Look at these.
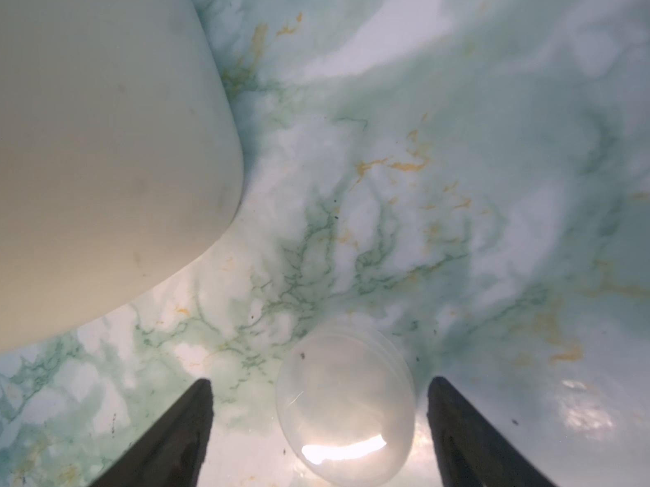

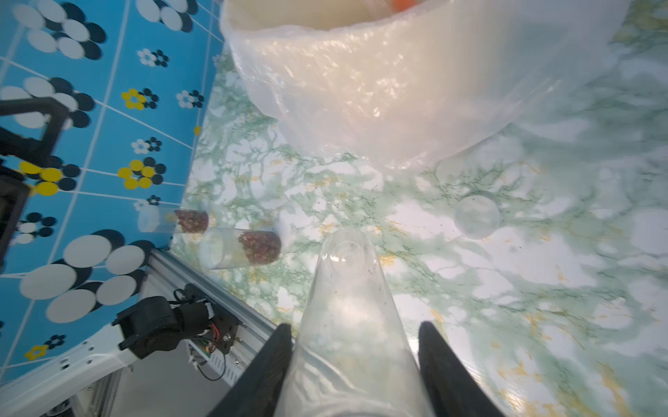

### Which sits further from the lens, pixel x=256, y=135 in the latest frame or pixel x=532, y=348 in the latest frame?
pixel x=256, y=135 in the latest frame

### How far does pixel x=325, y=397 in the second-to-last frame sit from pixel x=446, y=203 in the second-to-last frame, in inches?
3.4

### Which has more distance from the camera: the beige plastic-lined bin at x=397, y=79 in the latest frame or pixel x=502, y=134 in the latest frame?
pixel x=502, y=134 in the latest frame

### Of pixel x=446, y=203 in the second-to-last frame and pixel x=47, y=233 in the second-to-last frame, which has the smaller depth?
pixel x=47, y=233 in the second-to-last frame

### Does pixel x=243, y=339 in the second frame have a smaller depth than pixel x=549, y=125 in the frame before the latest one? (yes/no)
No.

